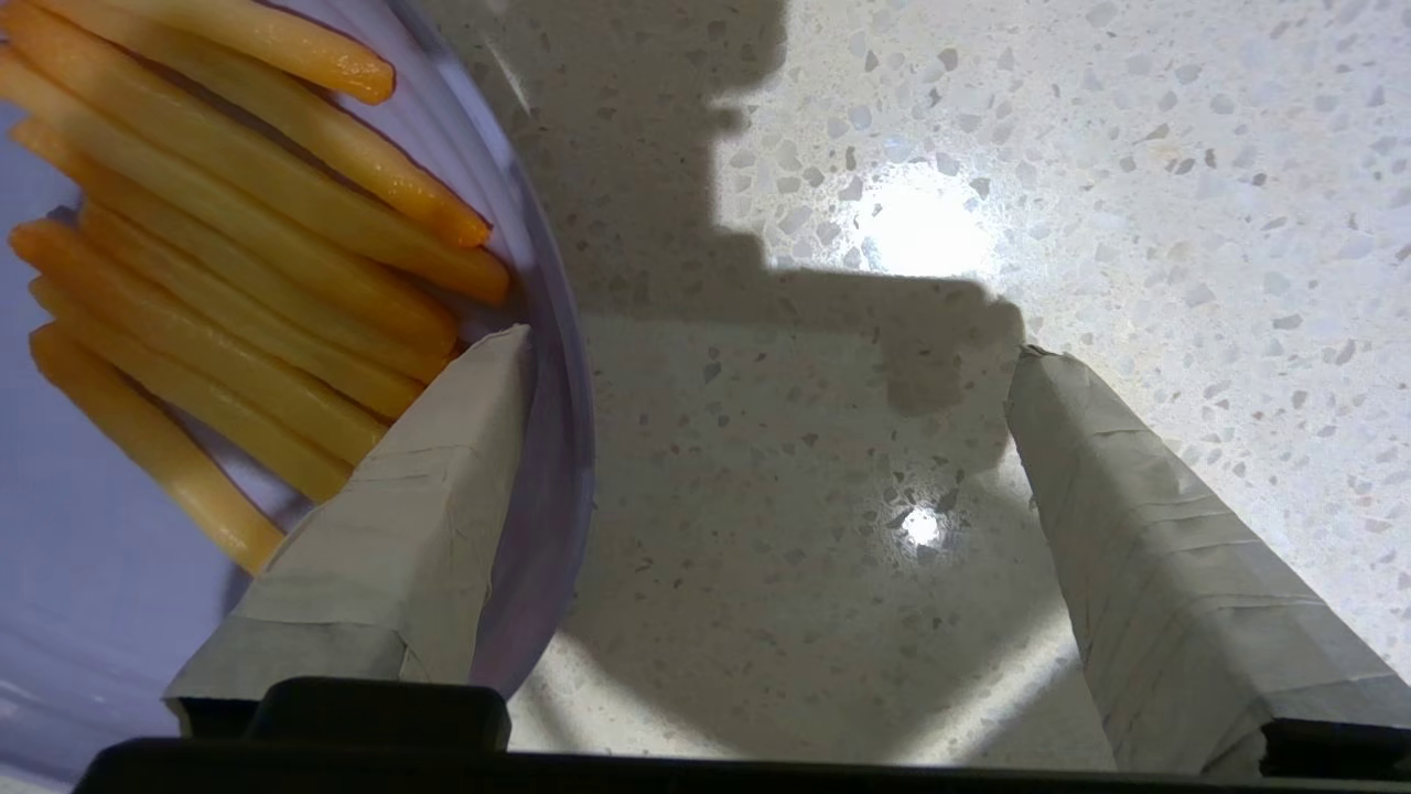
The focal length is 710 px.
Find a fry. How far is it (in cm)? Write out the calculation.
Position in the image: (149, 437)
Endpoints: (135, 462), (174, 423)
Apparent size = √((174 − 135)² + (462 − 423)²) = 55 px
Real size ≈ 1.1 cm
Depth = focal length × real size / apparent size = 710 × 1.1 / 55 = 14.2 cm
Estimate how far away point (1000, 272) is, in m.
0.136
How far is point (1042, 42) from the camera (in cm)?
12.2
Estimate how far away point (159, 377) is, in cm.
14.8
